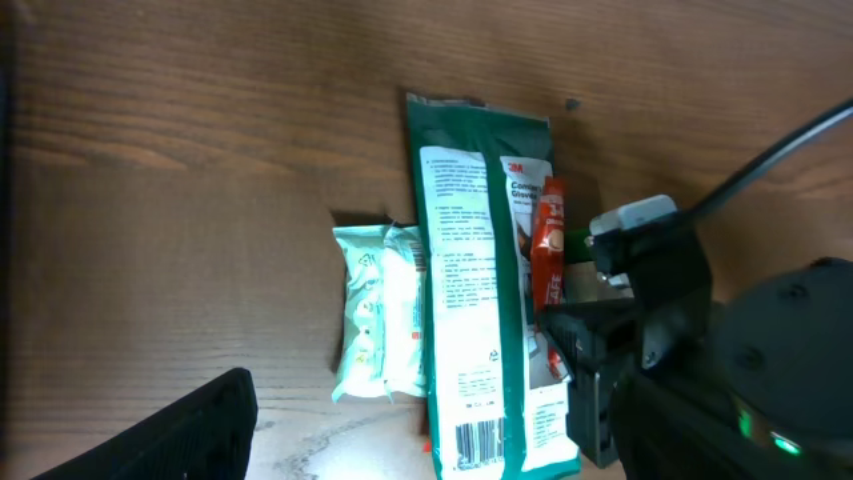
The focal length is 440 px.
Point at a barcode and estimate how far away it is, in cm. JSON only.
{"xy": [477, 435], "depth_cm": 29.2}
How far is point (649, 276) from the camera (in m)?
0.211
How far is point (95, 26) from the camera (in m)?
0.291
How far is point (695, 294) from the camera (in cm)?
21.6
